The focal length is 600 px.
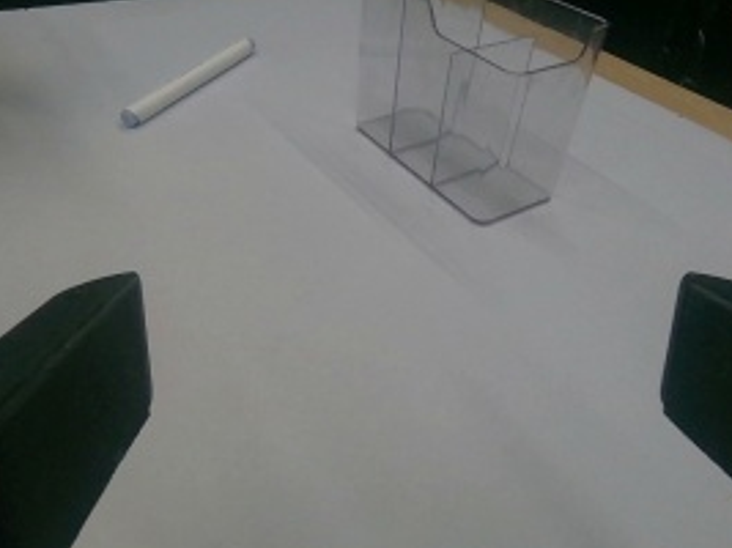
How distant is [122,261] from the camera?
10.97 inches

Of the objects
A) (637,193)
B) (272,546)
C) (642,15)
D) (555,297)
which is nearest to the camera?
(272,546)

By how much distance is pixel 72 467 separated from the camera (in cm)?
6.9

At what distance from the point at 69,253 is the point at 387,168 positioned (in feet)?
0.605

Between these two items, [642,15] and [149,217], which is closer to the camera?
[149,217]

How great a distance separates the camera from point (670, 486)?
8.60 inches

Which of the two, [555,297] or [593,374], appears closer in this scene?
[593,374]

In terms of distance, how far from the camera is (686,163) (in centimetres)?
39.5

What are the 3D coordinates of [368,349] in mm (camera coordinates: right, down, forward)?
(1, 32, 253)

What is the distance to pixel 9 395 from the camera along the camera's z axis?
0.194ft

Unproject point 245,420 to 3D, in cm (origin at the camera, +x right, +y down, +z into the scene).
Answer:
(-4.5, 5.4, 22.0)

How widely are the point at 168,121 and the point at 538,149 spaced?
0.765 feet

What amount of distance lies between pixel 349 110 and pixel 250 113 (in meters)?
0.069

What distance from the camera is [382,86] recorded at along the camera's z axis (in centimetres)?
35.2

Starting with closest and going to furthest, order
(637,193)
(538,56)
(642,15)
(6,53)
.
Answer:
(538,56), (637,193), (6,53), (642,15)

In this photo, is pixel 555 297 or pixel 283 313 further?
pixel 555 297

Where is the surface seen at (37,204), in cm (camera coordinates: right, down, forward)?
(-17.3, -3.7, 30.4)

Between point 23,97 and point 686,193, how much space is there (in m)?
0.433

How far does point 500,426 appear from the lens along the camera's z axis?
23.1 cm

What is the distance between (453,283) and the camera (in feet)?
0.950

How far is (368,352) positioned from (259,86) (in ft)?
0.863

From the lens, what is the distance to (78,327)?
7.1 centimetres

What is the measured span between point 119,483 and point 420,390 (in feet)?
0.377
